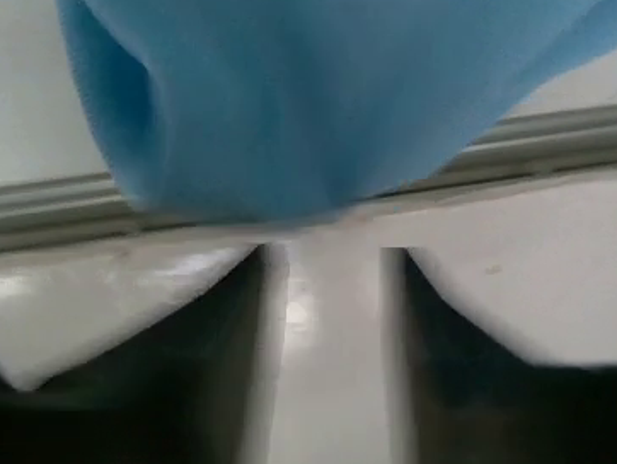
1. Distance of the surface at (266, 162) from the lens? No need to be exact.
Roughly 7 in
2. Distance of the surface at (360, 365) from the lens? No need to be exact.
Roughly 12 in
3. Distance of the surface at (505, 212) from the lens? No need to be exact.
Roughly 9 in
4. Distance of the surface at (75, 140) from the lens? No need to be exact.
Roughly 7 in
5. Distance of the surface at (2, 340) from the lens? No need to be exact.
Roughly 10 in
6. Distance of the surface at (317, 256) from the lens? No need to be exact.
Roughly 9 in
